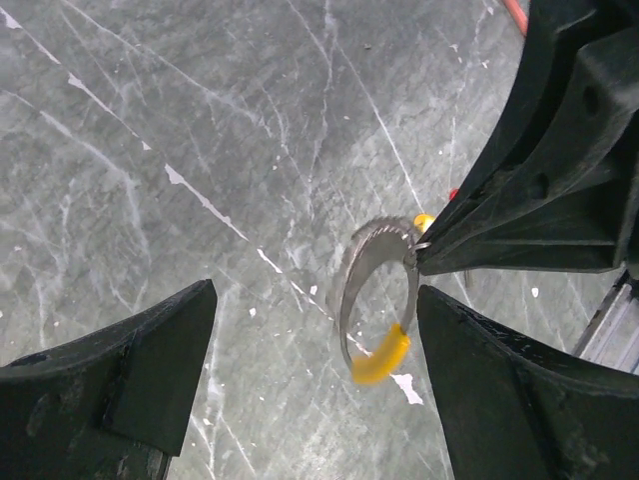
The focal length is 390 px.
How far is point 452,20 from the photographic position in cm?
44.9

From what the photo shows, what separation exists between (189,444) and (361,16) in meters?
0.45

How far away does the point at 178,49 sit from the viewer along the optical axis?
1.217 ft

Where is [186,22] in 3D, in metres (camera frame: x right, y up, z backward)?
(-0.129, 0.214, -0.377)

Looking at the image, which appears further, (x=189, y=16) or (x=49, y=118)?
(x=189, y=16)

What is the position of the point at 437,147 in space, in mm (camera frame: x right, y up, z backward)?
(127, 102, -418)

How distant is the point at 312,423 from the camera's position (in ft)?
1.14

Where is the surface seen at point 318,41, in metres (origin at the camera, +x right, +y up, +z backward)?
(-0.001, 0.209, -0.406)

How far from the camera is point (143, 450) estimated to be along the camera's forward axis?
0.10m

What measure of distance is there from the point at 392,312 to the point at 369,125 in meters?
0.19

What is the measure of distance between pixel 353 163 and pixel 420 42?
0.17 m

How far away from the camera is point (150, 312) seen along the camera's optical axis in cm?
11.0

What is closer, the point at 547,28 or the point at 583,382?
the point at 583,382

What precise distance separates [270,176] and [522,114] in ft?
0.88

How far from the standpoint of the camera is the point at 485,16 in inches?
18.13

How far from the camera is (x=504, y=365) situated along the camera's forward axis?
0.288 ft

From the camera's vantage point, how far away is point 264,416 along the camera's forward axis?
0.34 metres

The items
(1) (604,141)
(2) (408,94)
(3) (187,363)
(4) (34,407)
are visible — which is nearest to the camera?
(4) (34,407)

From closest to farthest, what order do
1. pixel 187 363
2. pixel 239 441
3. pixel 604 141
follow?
pixel 604 141 → pixel 187 363 → pixel 239 441

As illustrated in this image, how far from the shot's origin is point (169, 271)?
13.34 inches

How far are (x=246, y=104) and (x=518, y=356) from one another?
0.35 meters

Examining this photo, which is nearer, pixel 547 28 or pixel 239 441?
pixel 547 28

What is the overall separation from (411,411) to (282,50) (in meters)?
0.38
